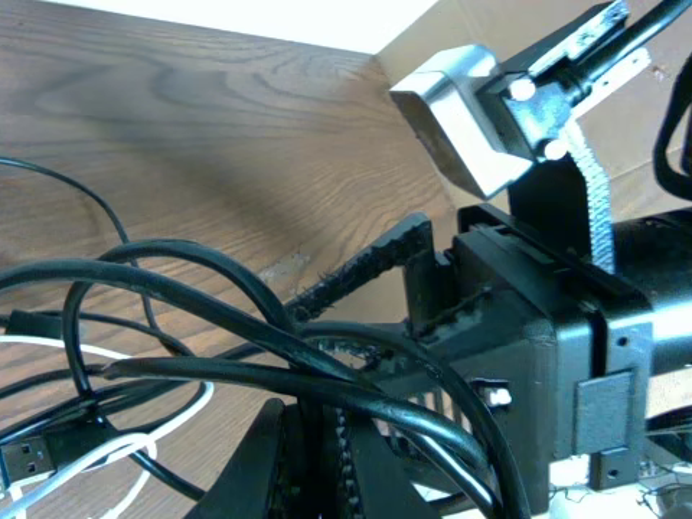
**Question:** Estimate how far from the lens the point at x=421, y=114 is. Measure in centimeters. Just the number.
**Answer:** 14.2

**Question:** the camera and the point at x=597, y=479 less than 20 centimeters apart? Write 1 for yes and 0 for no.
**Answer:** 1

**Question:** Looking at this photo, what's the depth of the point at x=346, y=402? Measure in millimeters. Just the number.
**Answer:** 83

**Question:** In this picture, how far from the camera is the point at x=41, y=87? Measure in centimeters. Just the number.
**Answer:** 36.4

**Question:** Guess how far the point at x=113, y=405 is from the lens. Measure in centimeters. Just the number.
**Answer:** 15.1

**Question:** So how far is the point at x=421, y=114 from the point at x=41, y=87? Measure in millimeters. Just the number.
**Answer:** 364

